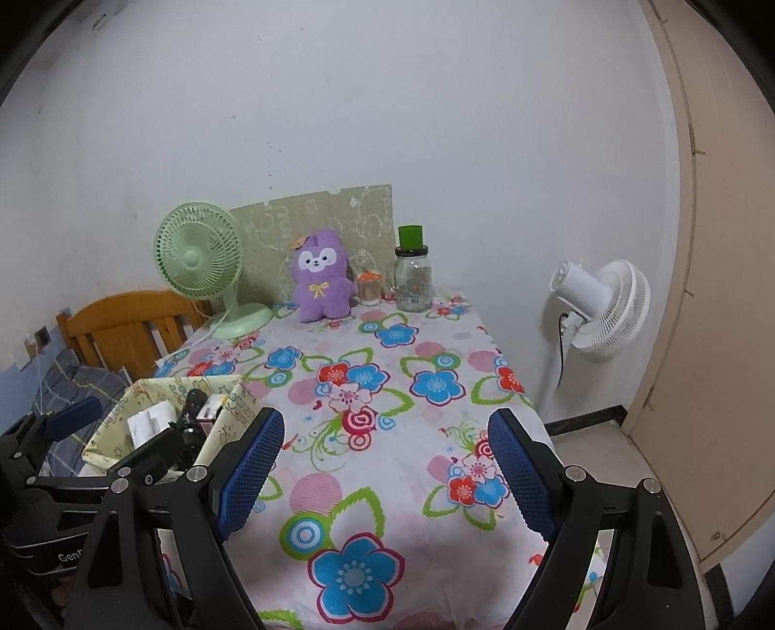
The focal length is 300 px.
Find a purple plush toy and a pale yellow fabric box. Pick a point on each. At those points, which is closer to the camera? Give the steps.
Purple plush toy: at (324, 290), depth ≈ 64.7 cm
Pale yellow fabric box: at (240, 414), depth ≈ 29.2 cm
Depths: 29.2 < 64.7
Closer: pale yellow fabric box
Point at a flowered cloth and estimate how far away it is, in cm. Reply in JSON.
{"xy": [386, 517], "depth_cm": 25.2}
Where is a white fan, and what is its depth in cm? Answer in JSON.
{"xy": [609, 303], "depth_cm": 58.7}
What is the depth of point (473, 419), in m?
0.361
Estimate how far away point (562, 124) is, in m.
0.565
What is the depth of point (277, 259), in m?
0.746
